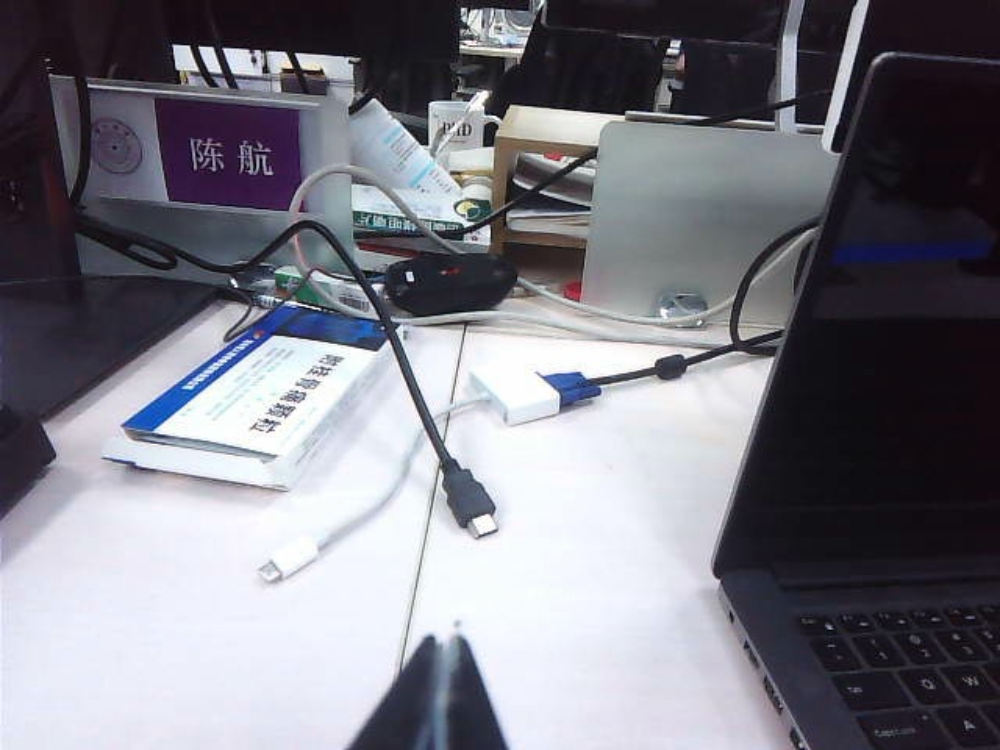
The true width of the purple name plate is 3 inches.
The longest measurement of the purple name plate is around 4 inches.
Between the purple name plate and the blue-and-white book, the object deeper in the scene is the purple name plate.
